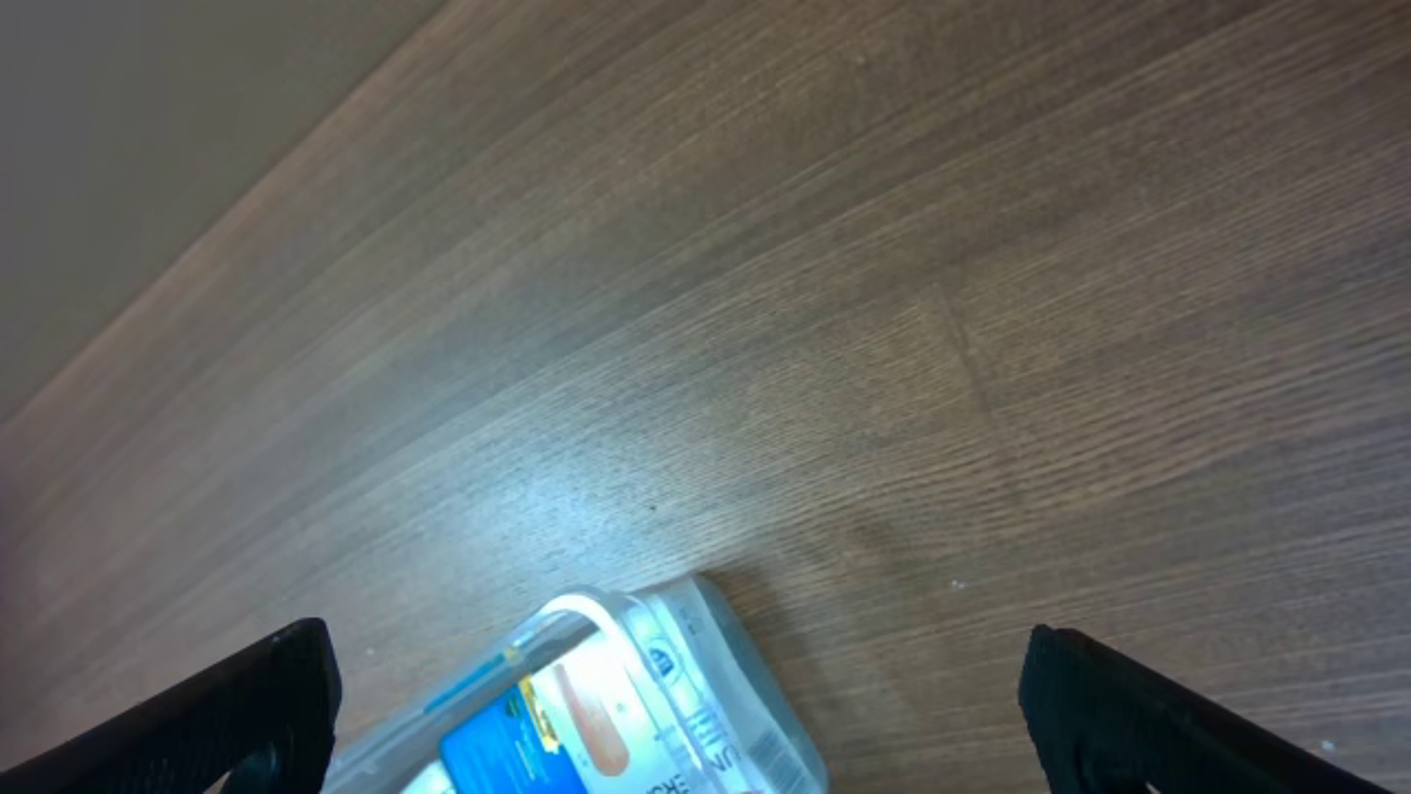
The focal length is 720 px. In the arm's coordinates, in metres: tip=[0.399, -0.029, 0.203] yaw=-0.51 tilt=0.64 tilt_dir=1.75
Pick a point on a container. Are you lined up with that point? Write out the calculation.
Container: pixel (625, 698)
Spot straight below the gripper: (929, 509)
Offset right in the image ≈ -0.114 m
Offset up in the image ≈ -0.079 m
Image right, in the arm's axes = (cos(yaw), sin(yaw)) = (cos(-0.51), sin(-0.51)) = (0.873, -0.488)
Image up, in the arm's axes = (-sin(yaw), cos(yaw)) = (0.488, 0.873)
Move = offset right × image right + offset up × image up = -0.114 × (0.873, -0.488) + (-0.079) × (0.488, 0.873) = (-0.138, -0.013) m
Target = tip + move = (0.399, -0.029) + (-0.138, -0.013) = (0.261, -0.042) m
Length of the move = √((-0.138)² + (-0.013)²) = 0.139 m
Lined up (within 0.02 m)? 0.139 ≥ 0.02, so no
